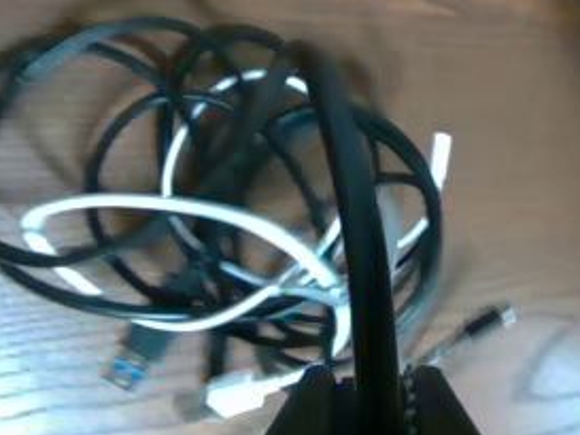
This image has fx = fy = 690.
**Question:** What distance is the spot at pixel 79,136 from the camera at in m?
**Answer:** 0.253

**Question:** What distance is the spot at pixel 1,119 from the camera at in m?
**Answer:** 0.240

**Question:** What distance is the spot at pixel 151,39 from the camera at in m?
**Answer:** 0.258

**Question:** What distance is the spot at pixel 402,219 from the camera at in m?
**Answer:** 0.325

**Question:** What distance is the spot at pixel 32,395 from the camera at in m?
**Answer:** 0.266

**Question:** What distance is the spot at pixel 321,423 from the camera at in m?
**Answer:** 0.078

